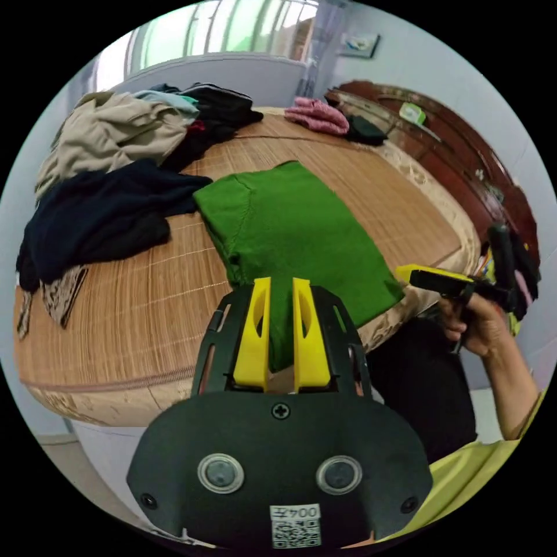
### Estimate depth: the point at (376, 235). Use mm. Reply in plain English.
The point at (376, 235) lies at roughly 445 millimetres from the camera.

### How far is the point at (153, 332) from where the picture was taken? Use mm. Reply in plain English.
In this image, the depth of the point at (153, 332) is roughly 241 millimetres.

### Camera-to-point at (318, 268) range? Use mm. Reply in plain English.
The point at (318, 268) sits 305 millimetres from the camera.

